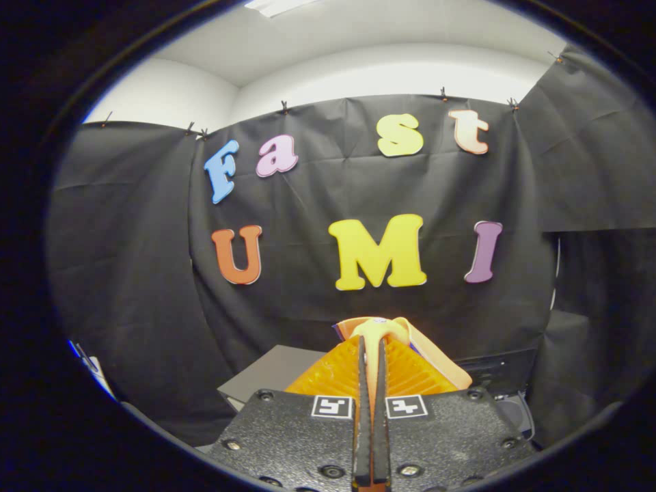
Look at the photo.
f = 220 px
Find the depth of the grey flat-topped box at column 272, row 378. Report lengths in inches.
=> 17.8 in
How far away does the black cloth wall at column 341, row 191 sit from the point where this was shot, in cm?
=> 84.8 cm
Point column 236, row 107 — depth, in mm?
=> 1133 mm
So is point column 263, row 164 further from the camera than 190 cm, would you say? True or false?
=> False
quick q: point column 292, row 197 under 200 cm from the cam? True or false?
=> True
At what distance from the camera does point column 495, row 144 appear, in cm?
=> 65.6 cm
